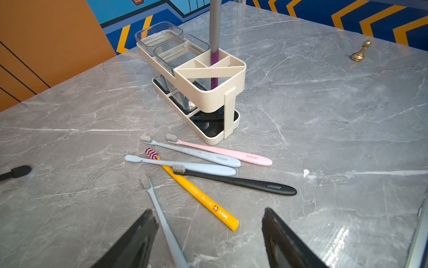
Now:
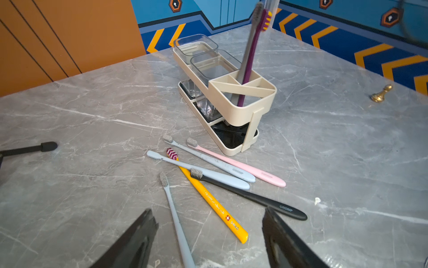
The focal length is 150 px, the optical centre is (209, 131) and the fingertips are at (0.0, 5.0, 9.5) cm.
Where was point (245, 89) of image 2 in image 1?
[213, 71]
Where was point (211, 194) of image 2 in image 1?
[197, 187]
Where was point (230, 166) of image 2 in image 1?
[213, 155]
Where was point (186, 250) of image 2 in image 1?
[176, 249]
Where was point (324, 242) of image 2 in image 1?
[316, 213]
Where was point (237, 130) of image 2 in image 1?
[218, 117]
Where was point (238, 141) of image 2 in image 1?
[220, 128]
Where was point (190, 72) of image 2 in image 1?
[157, 64]
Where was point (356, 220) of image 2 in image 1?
[346, 184]
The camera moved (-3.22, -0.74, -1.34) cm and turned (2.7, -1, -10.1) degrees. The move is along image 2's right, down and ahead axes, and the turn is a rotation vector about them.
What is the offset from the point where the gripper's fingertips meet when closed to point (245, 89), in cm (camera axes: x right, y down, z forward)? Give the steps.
Match in image 1: (213, 71)
Lens distortion: small
Without the rotation = (213, 71) rotated by (-2.7, 1, 10.1) degrees = (225, 81)
Shift in x = 225 - 245 = -20 px
Pixels from centre = 225 - 209 = 16 px
Depth = (focal length * move right - pixels from centre * move ahead) / shift = (150 * (-3.22) - 16 * (-1.34)) / (-20) = (-483 - (-21.44)) / (-20) = -461.56 / (-20) = 23.1 cm
Right of the camera: about 5.5 cm
Down from the camera: about -6.0 cm
Offset = (right, down, depth) - fingertips = (5.5, -6.0, 23.1) - (0.0, 5.0, 9.5) = (5.5, -11.0, 13.6) cm
Is that point where the fingertips would close? no
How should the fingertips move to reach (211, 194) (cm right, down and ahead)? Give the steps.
Match in image 1: (197, 187)
Lens distortion: small
Without the rotation = (197, 187) rotated by (-2.7, 1, 10.1) degrees = (189, 192)
Shift in x = 189 - 211 = -22 px
Pixels from centre = 189 - 209 = -20 px
Depth = (focal length * move right - pixels from centre * move ahead) / shift = (150 * (-3.22) - (-20) * (-1.34)) / (-22) = (-483 - 26.8) / (-22) = -509.8 / (-22) = 23.2 cm
Right of the camera: about 0.3 cm
Down from the camera: about 9.1 cm
Offset = (right, down, depth) - fingertips = (0.3, 9.1, 23.2) - (0.0, 5.0, 9.5) = (0.3, 4.1, 13.7) cm
Is that point where the fingertips would close? no
